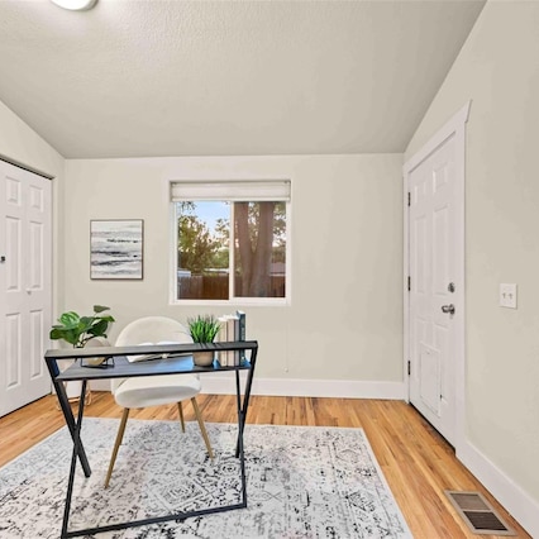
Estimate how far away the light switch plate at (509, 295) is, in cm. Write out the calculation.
Opposite edges: (508, 283), (508, 308)
True span ≈ 12.4 cm
Span in the image = 308 - 283 = 25 px
Focal length ≈ 350 px
Depth = focal length × true span / span in the image = 350 × 12.4 / 25 = 173.6 cm
